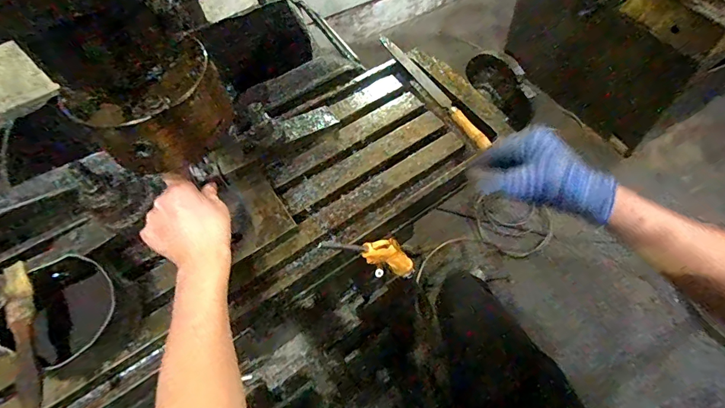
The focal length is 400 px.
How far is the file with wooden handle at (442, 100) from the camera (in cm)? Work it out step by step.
Opposite edges: (380, 38), (486, 148)
Real span ≈ 23.9 cm
Span in pixels = √((486 − 380)² + (148 − 38)²) = 153 px
Depth = focal length × real span / span in pixels = 400 × 23.9 / 153 = 62.5 cm
